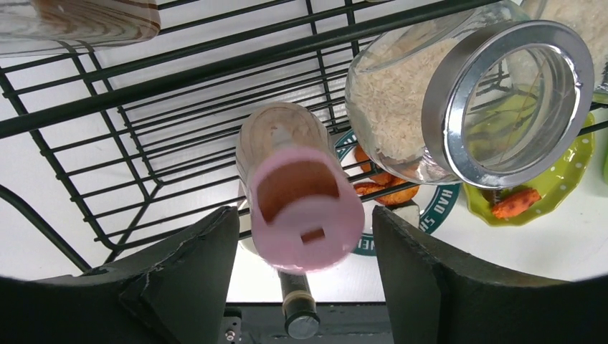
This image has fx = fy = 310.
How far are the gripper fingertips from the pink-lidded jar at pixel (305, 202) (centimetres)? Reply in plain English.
Straight-line range from the fingertips to the pink-lidded jar at pixel (305, 202): 3.3 centimetres.
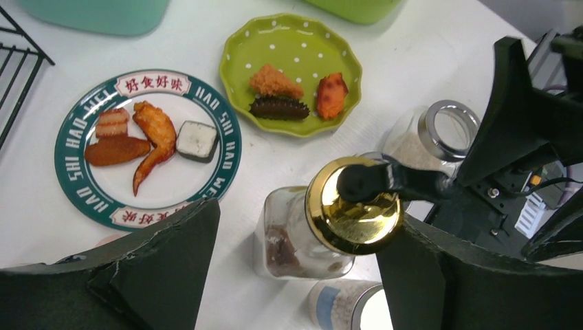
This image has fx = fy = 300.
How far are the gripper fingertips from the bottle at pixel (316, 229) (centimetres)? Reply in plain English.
Straight-line range from the fingertips to the bottle at pixel (316, 229): 5.0 centimetres.
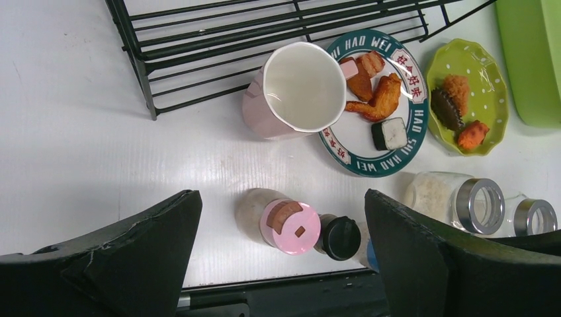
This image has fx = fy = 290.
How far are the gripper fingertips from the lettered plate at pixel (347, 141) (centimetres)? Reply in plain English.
Straight-line range from the fingertips to the lettered plate at pixel (347, 141): 26.2 centimetres.
